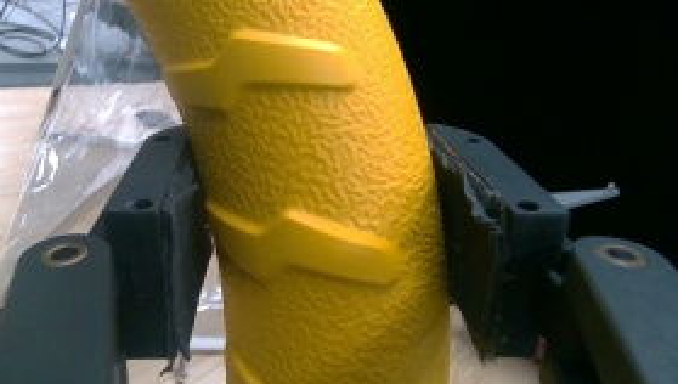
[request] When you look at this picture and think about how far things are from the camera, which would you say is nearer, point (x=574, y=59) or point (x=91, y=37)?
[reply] Point (x=91, y=37).
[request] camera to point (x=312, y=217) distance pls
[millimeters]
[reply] 83 millimetres.
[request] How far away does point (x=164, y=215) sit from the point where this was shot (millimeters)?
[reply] 76 millimetres.
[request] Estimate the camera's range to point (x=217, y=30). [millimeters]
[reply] 81 millimetres.
